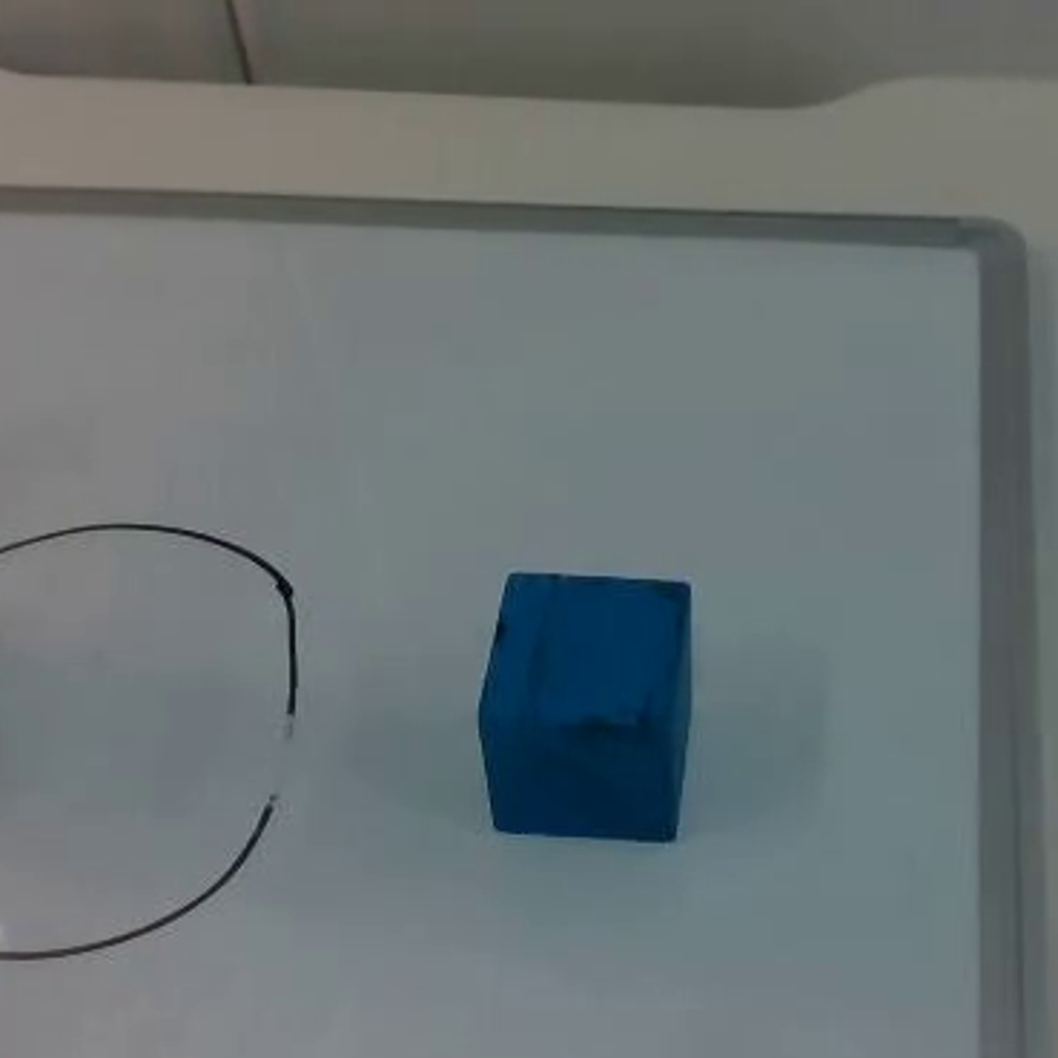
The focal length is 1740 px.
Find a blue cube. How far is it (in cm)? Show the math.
Pixel: (586, 689)
Opposite edges: (577, 834), (592, 576)
Span in pixels = √((592 - 577)² + (834 - 576)²) = 258 px
Real span ≈ 6.7 cm
Distance from the camera = focal length · real span / span in pixels = 1740 · 6.7 / 258 = 45.2 cm
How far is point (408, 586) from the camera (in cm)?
51.8
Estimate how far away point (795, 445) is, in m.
0.550
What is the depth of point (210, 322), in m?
0.602
